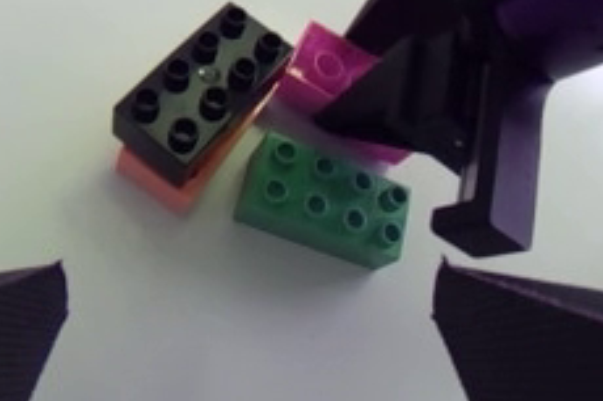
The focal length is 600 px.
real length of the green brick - 6 cm
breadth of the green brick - 4 cm
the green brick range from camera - 22 cm
